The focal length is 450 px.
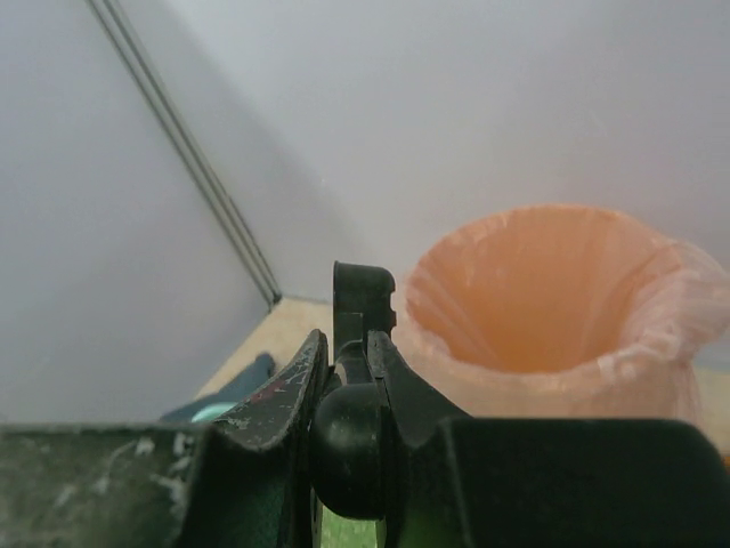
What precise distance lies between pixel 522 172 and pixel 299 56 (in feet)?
1.063

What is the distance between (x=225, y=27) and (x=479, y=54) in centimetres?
36.0

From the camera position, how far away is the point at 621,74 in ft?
1.358

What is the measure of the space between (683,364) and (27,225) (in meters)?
0.785

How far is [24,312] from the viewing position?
633 millimetres

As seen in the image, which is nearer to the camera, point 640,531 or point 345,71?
point 640,531

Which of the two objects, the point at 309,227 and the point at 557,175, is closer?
the point at 557,175

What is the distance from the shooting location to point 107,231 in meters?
0.715

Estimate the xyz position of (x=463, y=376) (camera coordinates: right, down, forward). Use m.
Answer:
(0.075, 0.075, 0.341)

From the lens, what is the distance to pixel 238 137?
2.438 feet

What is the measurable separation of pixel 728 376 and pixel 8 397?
37.13 inches

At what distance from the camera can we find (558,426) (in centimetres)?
3.5

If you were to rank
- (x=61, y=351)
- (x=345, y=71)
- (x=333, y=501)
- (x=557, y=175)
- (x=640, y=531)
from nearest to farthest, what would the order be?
(x=640, y=531) < (x=333, y=501) < (x=557, y=175) < (x=345, y=71) < (x=61, y=351)

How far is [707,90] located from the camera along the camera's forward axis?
1.273 ft

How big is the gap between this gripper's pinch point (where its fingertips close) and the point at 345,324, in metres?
0.028

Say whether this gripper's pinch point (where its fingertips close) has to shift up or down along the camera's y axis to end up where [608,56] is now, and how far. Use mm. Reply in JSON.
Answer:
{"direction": "up", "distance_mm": 225}

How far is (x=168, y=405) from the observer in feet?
2.710

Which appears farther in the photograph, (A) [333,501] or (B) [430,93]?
(B) [430,93]

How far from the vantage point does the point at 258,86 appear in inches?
25.54

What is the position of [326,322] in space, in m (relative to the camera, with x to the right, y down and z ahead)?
(-0.072, 0.084, 0.845)

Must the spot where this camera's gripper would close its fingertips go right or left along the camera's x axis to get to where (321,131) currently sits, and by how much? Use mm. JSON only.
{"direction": "left", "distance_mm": 60}

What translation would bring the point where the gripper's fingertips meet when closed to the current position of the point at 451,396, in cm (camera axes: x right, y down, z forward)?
(7.4, 7.7, 21.6)

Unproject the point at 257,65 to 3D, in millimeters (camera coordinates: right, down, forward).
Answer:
(-152, -299, 627)

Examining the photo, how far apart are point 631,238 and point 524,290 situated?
0.387ft

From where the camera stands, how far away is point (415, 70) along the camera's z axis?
1.689ft

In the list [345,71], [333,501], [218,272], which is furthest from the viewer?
[218,272]

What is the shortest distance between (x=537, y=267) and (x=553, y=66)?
0.661ft
